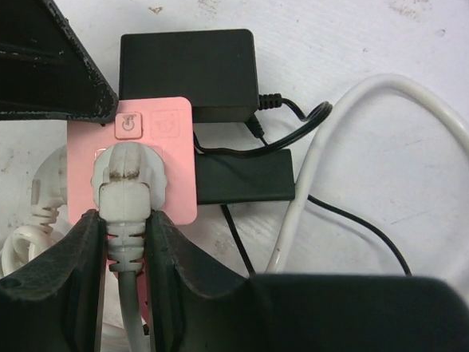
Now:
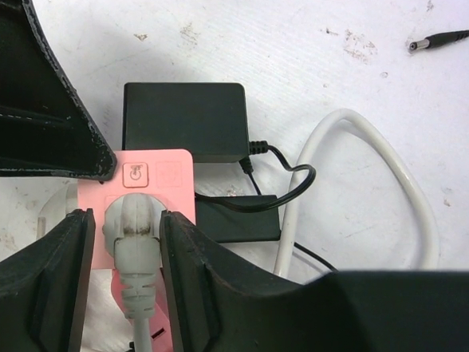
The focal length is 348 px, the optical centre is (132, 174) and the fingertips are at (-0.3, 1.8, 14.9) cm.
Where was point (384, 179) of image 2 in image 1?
[441, 155]
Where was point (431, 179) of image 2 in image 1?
out of view
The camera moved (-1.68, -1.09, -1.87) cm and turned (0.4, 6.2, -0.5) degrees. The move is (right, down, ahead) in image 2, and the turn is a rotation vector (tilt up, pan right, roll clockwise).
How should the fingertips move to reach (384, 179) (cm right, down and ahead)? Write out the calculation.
In image 1: (441, 155)
Lens distortion: small
Corrected for the turn = (441, 155) rotated by (-0.4, -6.2, 0.5) degrees = (379, 161)
Shift in y = 161 - 179 = -18 px
Pixels from centre = 161 - 174 = -13 px
Depth = (focal length * move down - pixels from centre * move ahead) / shift = (348 * (-1.09) - (-13) * (-1.87)) / (-18) = (-379.32 - 24.31) / (-18) = -403.63 / (-18) = 22.4 cm
Right of the camera ≈ 16.5 cm
Down from the camera ≈ 0.4 cm
Offset = (right, down, depth) - fingertips = (16.5, 0.4, 22.4) - (-0.3, 1.8, 14.9) = (16.8, -1.4, 7.5) cm
Between the fingers? no
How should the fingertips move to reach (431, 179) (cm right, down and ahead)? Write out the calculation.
In image 1: out of view, so can't triangulate
Depth by eye ≈ 21.7 cm
Right of the camera ≈ 19.0 cm
Down from the camera ≈ 0.3 cm
Offset = (right, down, depth) - fingertips = (19.0, 0.3, 21.7) - (-0.3, 1.8, 14.9) = (19.3, -1.5, 6.8) cm
Between the fingers? no
